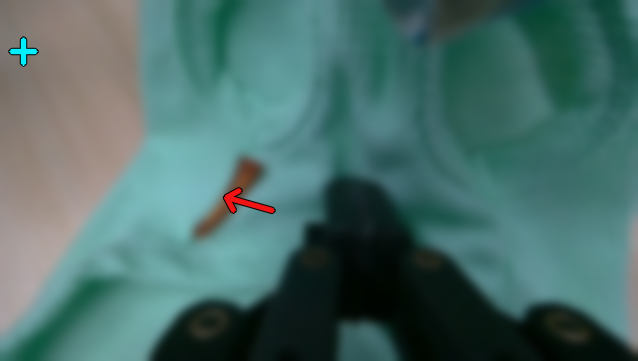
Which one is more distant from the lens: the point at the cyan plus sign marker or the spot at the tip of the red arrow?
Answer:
The point at the cyan plus sign marker.
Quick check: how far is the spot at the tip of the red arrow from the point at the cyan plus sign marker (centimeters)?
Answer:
Roughly 15.6 centimeters.
